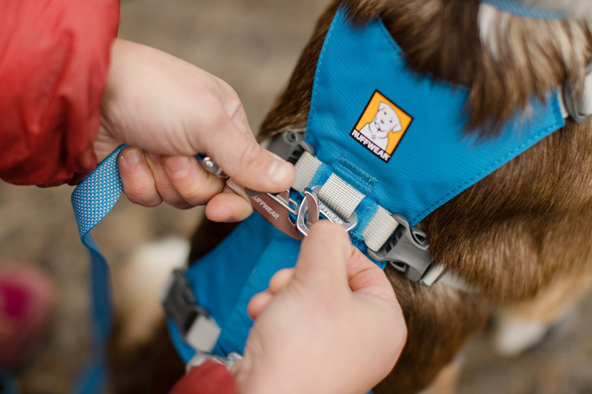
Does the gray webbing strap near column 375, row 225 lie beyond 200mm of the camera?
yes
Find the depth of the metal d-ring near column 317, row 209. Roughly is fine. Reply in plain English.
In this image, the depth of the metal d-ring near column 317, row 209 is roughly 377mm.
Report the depth value at pixel column 378, row 60. Roughly is fine. Reply in plain English.
Pixel column 378, row 60 lies at roughly 340mm from the camera.
Estimate depth: the blue dog harness near column 355, row 175. Roughly is fine. Reply in plain English.
The depth of the blue dog harness near column 355, row 175 is 381mm.
How far is the gray plastic side-release buckle near column 408, row 252 from where the picture was taken? Roughly is fine. Reply in plain English.
As far as I can tell, the gray plastic side-release buckle near column 408, row 252 is 384mm from the camera.
